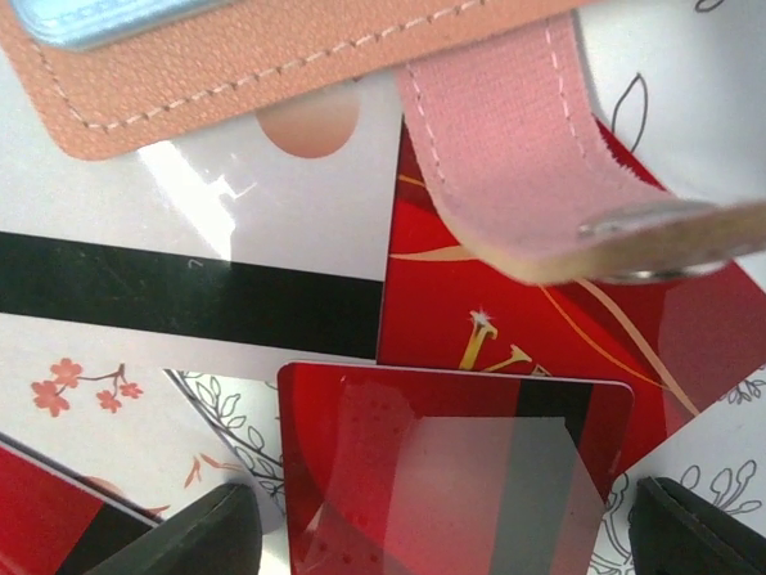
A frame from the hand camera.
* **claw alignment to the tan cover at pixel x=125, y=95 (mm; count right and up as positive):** (-38, +67)
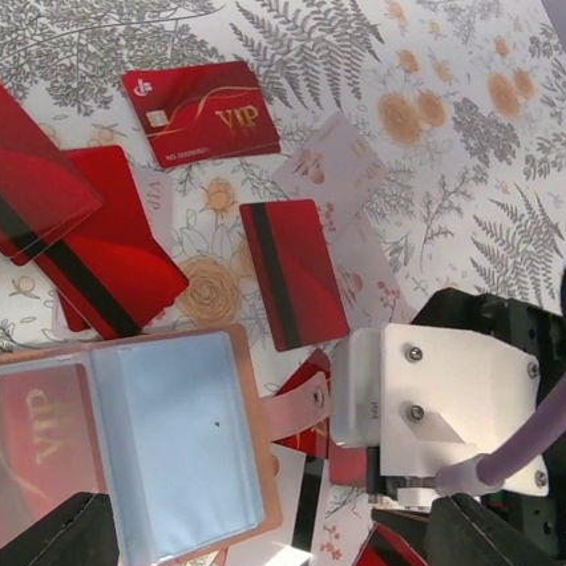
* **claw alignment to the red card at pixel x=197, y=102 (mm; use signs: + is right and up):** (-43, +45)
